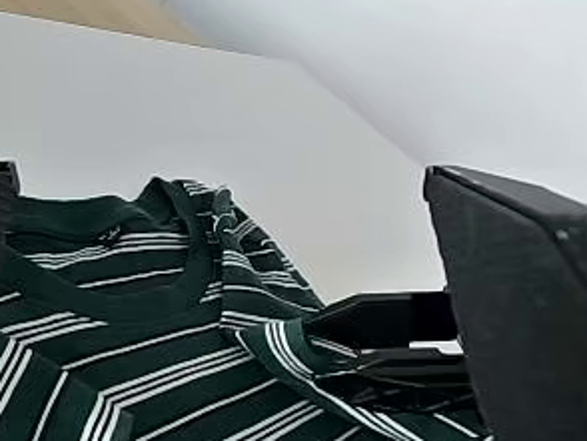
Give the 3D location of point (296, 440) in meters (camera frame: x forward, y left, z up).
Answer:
(0.287, 0.000, -0.098)

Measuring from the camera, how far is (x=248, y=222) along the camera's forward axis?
405mm

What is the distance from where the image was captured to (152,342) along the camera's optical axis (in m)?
0.280

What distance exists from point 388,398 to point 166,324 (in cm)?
10.8

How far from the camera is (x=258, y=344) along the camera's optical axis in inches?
12.28

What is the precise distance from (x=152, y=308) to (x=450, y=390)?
0.139 metres

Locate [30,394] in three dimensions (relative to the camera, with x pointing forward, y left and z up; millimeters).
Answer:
(223, 97, -63)

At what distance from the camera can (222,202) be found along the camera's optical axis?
0.393m

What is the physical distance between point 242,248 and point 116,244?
0.290ft

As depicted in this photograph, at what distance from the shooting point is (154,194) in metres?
0.365

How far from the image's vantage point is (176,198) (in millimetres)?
370

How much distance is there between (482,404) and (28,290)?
8.67 inches

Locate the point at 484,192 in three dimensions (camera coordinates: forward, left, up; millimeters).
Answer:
(84, -25, 4)

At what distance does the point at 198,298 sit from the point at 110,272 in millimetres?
49

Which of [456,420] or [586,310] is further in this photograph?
[456,420]

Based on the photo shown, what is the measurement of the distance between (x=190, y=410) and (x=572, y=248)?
22.4 cm

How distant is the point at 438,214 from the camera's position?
3.90 inches

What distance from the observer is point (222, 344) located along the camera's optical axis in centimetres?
30.5

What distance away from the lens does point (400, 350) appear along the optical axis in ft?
0.957
